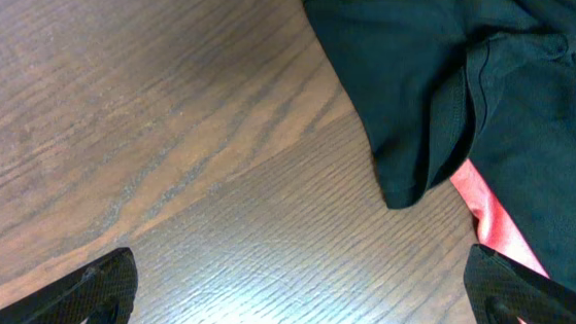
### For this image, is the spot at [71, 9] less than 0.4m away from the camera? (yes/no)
Yes.

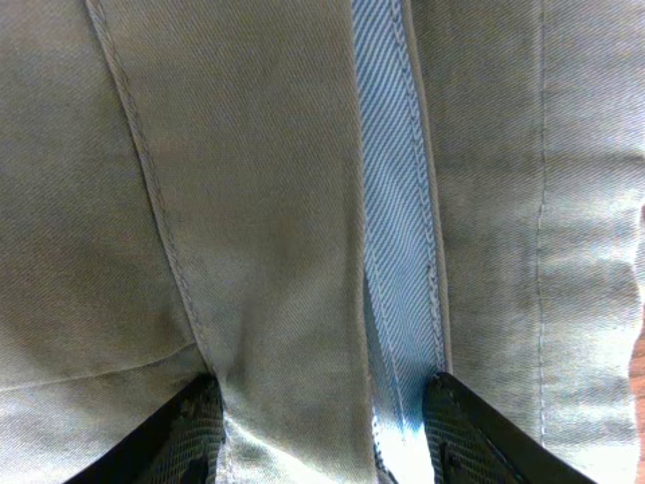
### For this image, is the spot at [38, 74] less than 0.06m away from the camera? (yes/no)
No.

